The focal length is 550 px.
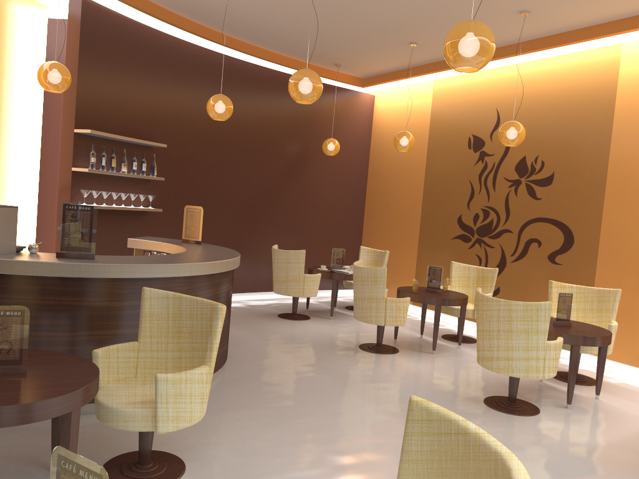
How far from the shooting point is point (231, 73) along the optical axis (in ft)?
27.9

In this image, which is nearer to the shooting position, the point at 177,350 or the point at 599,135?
the point at 177,350

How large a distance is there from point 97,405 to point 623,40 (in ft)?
22.2

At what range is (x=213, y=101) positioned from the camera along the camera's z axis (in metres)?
6.09

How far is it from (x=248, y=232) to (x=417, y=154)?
316 cm

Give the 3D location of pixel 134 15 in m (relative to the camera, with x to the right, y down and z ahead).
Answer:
(-2.39, -2.89, 7.16)

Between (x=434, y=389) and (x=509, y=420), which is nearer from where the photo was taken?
(x=509, y=420)

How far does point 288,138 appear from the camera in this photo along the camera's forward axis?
9.40 metres

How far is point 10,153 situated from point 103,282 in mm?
3604

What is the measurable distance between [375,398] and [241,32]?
18.2 feet

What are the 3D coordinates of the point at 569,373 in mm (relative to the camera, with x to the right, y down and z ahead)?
(2251, 1211, 4985)

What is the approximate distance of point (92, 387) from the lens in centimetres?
270

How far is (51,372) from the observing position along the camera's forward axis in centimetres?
278

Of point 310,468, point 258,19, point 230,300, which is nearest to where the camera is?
point 310,468

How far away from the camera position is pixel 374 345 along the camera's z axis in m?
6.62

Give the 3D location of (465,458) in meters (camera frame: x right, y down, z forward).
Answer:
(0.44, 0.67, 1.68)

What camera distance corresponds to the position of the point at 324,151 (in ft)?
30.4

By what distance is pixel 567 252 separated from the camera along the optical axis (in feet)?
23.3

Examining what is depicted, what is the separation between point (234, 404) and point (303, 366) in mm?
1303

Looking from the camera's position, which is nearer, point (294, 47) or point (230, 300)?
point (230, 300)

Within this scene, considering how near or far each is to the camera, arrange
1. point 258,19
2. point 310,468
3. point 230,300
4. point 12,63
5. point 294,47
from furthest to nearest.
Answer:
point 294,47 → point 258,19 → point 12,63 → point 230,300 → point 310,468

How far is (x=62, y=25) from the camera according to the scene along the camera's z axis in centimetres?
730

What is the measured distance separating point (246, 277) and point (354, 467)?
5.85m
